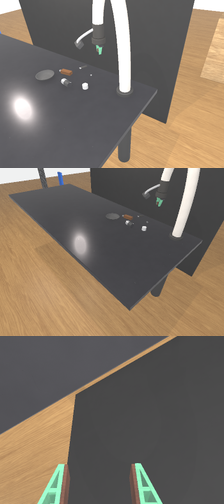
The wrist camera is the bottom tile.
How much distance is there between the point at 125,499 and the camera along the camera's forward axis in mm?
551

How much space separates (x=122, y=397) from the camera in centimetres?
81.0

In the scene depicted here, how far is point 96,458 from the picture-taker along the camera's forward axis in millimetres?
692

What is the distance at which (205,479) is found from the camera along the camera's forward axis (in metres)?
0.478

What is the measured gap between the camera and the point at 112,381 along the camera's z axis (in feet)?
3.008

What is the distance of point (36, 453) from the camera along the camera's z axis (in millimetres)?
1289

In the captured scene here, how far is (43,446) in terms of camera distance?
4.117 ft

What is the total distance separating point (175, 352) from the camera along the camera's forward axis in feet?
2.631
